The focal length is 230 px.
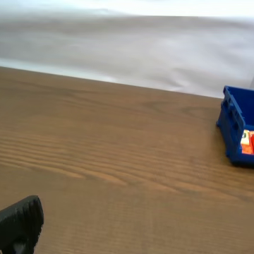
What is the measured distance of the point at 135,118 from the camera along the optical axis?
0.47 m

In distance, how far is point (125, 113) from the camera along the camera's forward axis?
0.49m

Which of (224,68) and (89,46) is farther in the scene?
(89,46)

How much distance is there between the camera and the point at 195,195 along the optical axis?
31.0 cm

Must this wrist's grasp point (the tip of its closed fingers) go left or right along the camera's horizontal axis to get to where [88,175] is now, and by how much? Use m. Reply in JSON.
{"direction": "left", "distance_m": 0.063}

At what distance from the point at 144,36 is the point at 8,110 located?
0.33m

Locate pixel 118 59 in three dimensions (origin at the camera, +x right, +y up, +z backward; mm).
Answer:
(-19, 169, -577)

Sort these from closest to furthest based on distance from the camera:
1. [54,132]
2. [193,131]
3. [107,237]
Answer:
[107,237] → [54,132] → [193,131]

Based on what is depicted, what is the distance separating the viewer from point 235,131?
359mm

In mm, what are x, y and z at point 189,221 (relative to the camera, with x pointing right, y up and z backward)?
(77, -117, -276)

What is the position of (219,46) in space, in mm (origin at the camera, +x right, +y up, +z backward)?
(213, 185, -505)

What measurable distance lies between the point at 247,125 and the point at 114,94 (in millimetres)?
311

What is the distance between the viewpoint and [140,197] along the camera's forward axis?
0.30 meters

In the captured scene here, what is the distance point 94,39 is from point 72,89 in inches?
5.28

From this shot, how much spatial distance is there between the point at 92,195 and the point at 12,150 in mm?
156

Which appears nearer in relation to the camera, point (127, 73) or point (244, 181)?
point (244, 181)

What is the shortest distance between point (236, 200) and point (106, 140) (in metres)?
0.23

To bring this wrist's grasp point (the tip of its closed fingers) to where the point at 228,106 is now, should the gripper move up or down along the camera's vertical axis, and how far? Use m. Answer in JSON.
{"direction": "up", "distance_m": 0.073}

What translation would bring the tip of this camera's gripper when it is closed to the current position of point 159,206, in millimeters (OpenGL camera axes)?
(33, -67, -196)

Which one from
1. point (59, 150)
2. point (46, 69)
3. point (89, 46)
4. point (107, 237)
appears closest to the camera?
point (107, 237)

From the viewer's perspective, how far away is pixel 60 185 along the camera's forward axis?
314mm

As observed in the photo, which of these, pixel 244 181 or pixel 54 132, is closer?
pixel 244 181

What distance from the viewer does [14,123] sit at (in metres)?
0.43

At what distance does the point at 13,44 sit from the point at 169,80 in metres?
0.41

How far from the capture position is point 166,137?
425 millimetres

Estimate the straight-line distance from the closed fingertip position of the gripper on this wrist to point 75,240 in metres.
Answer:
0.19

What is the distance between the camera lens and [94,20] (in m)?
0.54
